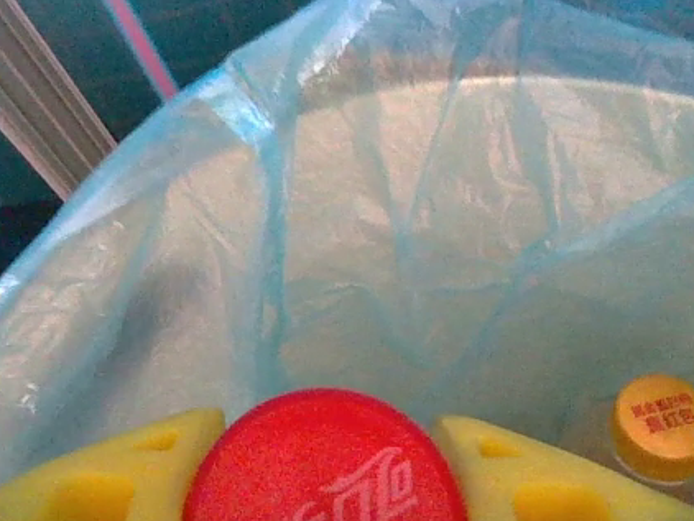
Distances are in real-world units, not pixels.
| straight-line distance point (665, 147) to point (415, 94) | 7.0 centimeters |
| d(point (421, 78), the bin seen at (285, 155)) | 4.7 centimeters |
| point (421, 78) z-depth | 19.1 centimeters |
